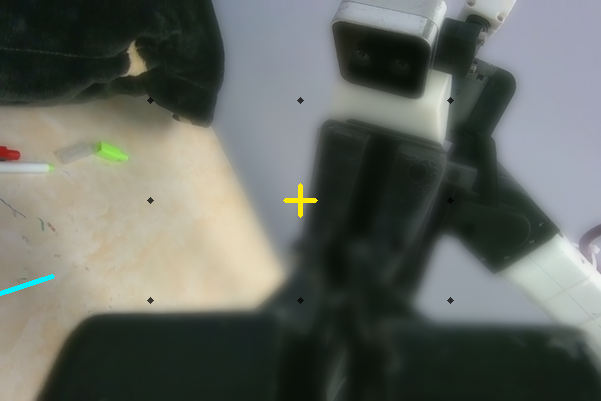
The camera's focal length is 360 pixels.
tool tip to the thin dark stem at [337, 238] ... 0.01 m
